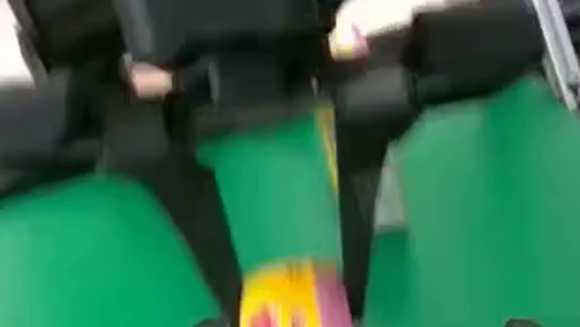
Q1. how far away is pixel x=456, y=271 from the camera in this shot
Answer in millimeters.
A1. 390 mm

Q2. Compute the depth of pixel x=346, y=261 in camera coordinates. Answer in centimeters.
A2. 20.8 cm

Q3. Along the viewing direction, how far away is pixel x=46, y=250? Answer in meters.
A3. 0.489 m

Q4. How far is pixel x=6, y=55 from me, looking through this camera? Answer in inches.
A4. 113.9 in

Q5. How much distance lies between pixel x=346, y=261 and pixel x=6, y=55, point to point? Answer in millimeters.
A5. 3028 mm

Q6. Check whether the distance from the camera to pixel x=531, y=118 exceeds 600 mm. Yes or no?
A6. no

